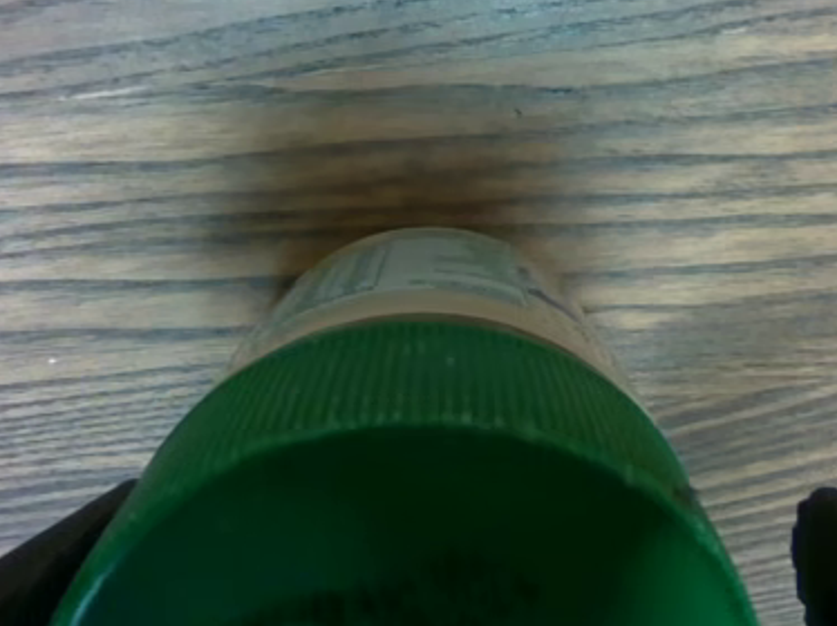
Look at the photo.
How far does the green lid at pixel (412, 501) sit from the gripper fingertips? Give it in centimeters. Roughly 3.8 cm.
